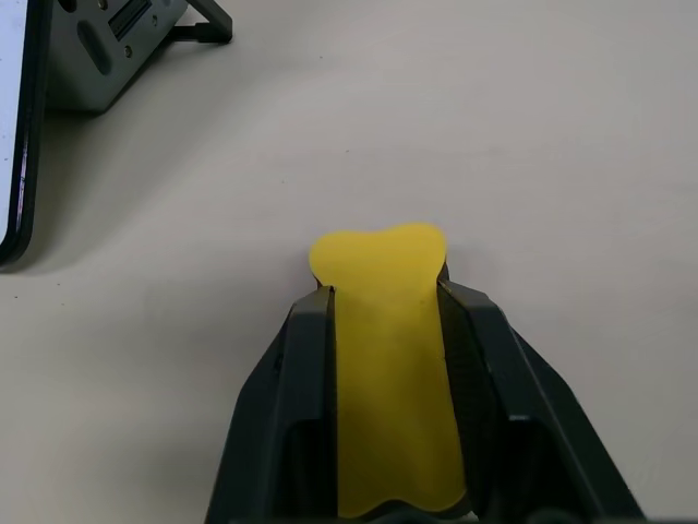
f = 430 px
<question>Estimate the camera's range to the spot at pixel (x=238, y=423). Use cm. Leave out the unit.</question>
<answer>6.2</answer>
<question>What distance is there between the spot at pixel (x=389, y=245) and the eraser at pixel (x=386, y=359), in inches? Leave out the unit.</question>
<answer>1.3</answer>
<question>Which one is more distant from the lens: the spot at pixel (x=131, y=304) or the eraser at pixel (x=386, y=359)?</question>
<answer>spot at pixel (x=131, y=304)</answer>
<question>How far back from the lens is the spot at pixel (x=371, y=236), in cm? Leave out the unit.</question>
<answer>11.3</answer>
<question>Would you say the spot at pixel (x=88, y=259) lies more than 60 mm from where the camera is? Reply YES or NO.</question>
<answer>YES</answer>
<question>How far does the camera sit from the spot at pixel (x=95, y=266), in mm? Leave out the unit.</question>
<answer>136</answer>
